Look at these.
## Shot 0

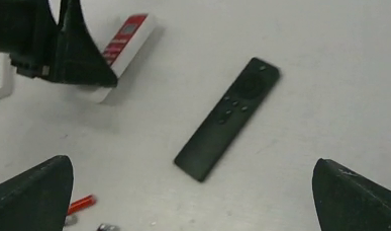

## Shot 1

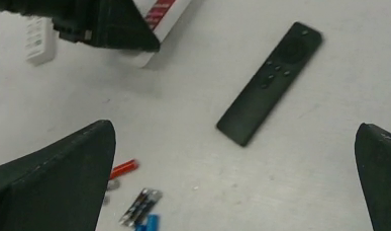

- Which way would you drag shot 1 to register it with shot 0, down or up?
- Down.
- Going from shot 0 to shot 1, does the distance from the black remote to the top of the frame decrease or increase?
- Decrease.
